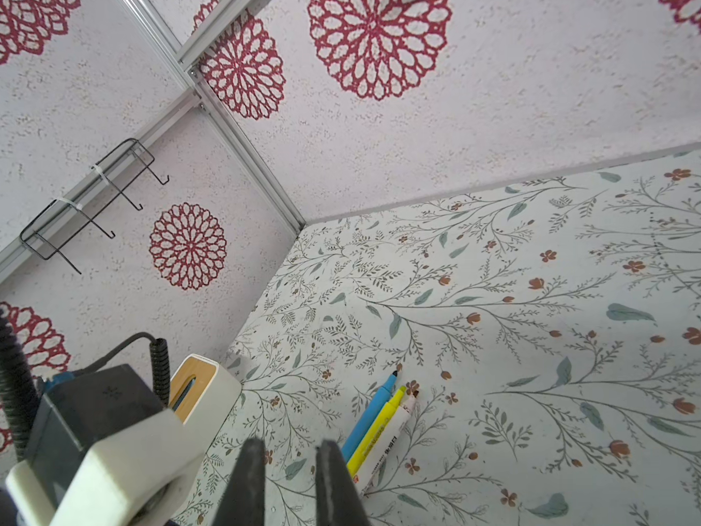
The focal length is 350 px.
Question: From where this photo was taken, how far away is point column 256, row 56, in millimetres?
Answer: The depth is 611 millimetres.

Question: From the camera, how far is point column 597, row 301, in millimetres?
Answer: 386 millimetres, roughly.

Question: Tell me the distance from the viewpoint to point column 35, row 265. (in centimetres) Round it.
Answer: Estimated at 47 centimetres.

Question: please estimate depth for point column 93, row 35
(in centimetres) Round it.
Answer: That's 55 centimetres.

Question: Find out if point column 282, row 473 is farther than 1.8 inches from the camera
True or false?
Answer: true

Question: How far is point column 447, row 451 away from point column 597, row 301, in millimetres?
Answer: Close to 200 millimetres.

